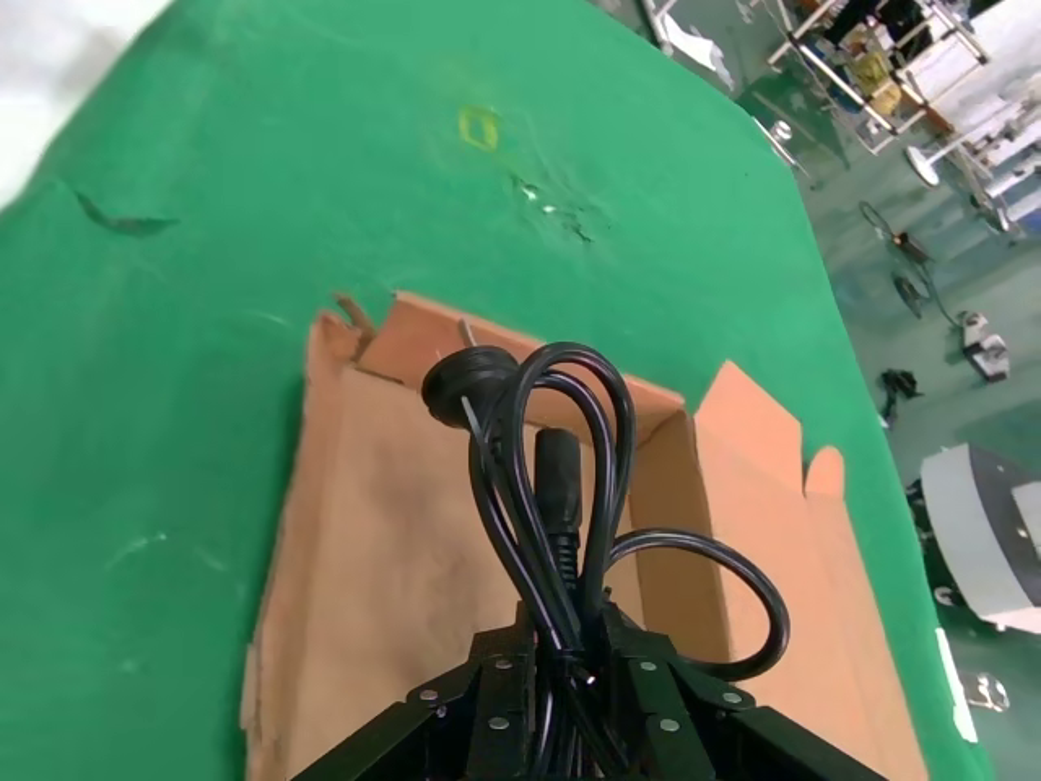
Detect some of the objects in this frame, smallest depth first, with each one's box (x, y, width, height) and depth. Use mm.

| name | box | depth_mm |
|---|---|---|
| open cardboard box | [242, 293, 685, 488] | 274 |
| white and black machine | [913, 444, 128, 191] | 1830 |

